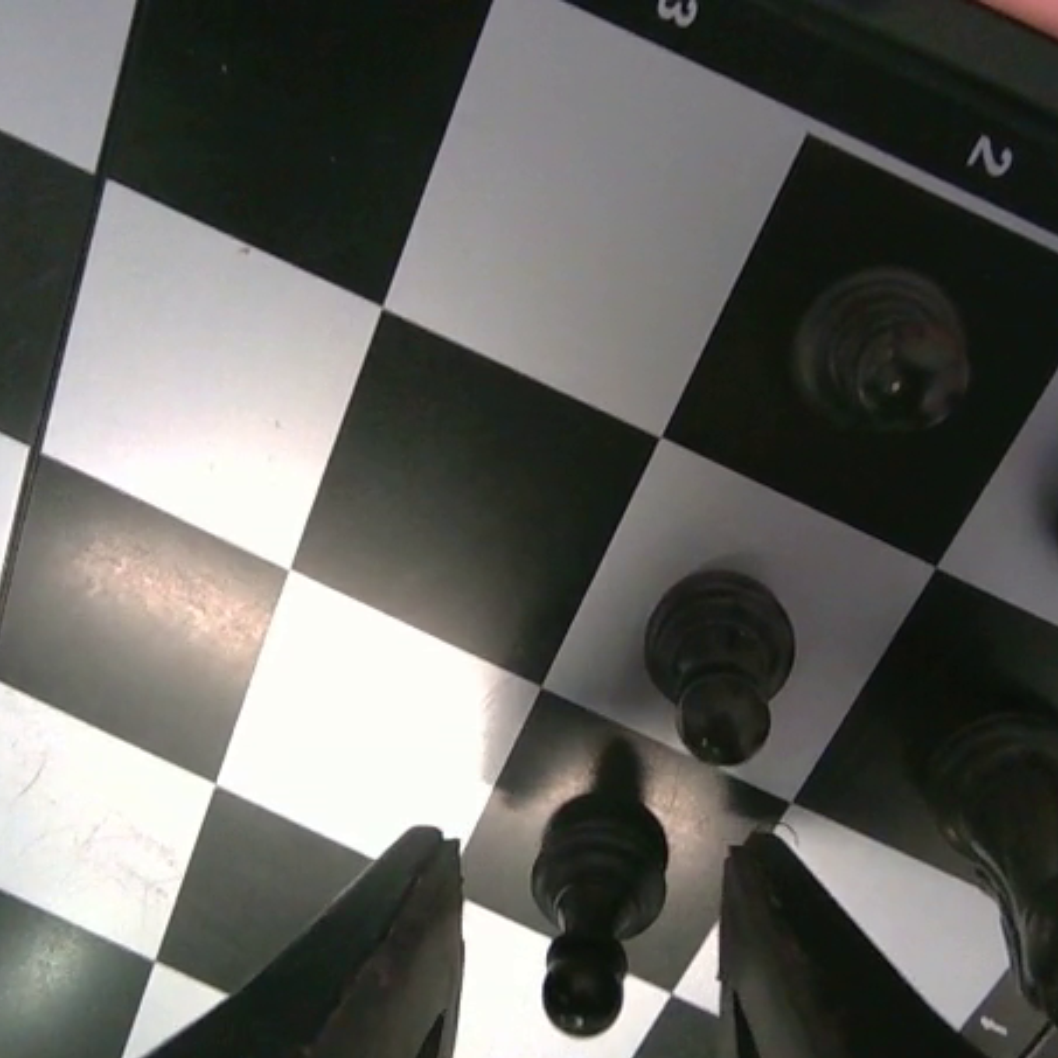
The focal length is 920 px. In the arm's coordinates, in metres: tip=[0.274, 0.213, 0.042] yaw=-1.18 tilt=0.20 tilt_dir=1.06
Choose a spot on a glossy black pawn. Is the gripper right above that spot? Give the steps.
Glossy black pawn: pixel (720, 641)
Going straight down, the gripper lands at: (605, 855)
Error right in the picture: about 0.011 m
Error up in the picture: about 0.027 m
Picture right, in the arm's axes = (cos(yaw), sin(yaw)) = (cos(-1.18), sin(-1.18)) = (0.381, -0.925)
Picture up, in the arm's axes = (-sin(yaw), cos(yaw)) = (0.925, 0.381)
Move = error right * picture right + error up * picture up = 0.011 * (0.381, -0.925) + 0.027 * (0.925, 0.381) = (0.029, 0.000) m
Target = tip + move = (0.274, 0.213) + (0.029, 0.000) = (0.303, 0.213) m
Distance to move = sqrt(0.029^2 + 0.000^2) = 0.029 m
Lined up (within 0.02 m)? 0.029 >= 0.02, so no
